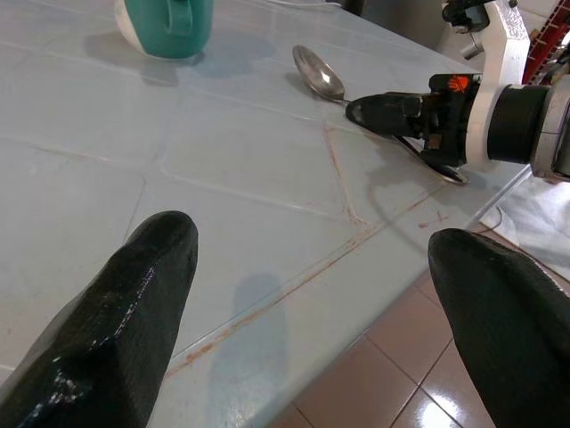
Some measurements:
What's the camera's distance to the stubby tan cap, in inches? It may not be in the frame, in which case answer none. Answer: none
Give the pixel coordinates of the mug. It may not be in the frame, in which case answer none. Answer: (x=166, y=24)
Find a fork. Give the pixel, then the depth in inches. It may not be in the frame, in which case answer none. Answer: none
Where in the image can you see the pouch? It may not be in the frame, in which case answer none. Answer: none
